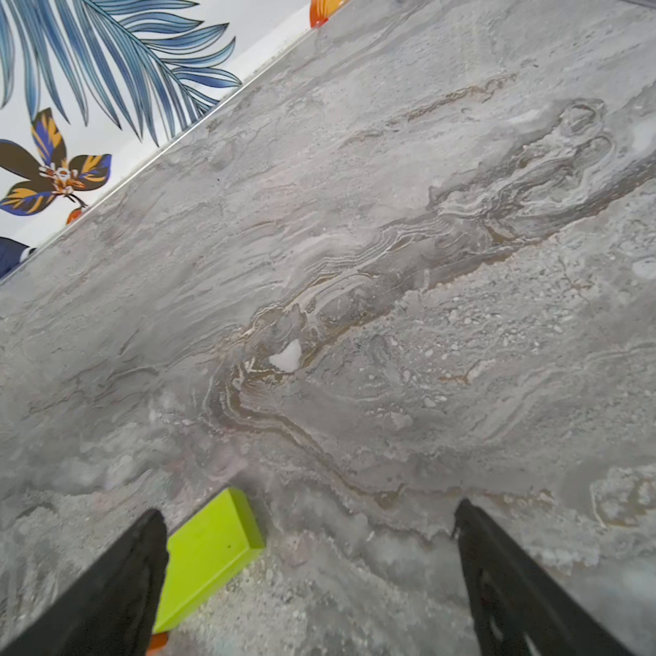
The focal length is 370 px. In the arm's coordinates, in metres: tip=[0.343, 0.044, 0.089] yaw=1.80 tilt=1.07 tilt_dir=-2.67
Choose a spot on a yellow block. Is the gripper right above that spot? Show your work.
Yellow block: at (216, 543)
Spot straight below the gripper: (393, 546)
Gap right in the picture ~ -0.080 m
Gap up in the picture ~ 0.001 m
Picture right, in the arm's axes = (cos(yaw), sin(yaw)) = (cos(1.80), sin(1.80)) = (-0.227, 0.974)
Picture up, in the arm's axes = (-sin(yaw), cos(yaw)) = (-0.974, -0.227)
Move = gap right * picture right + gap up * picture up = -0.080 * (-0.227, 0.974) + 0.001 * (-0.974, -0.227) = (0.017, -0.078) m
Target = tip + move = (0.343, 0.044) + (0.017, -0.078) = (0.360, -0.034) m
Distance to move = sqrt(0.017**2 + (-0.078)**2) = 0.080 m
Lined up (within 0.02 m)? 0.080 >= 0.02, so no
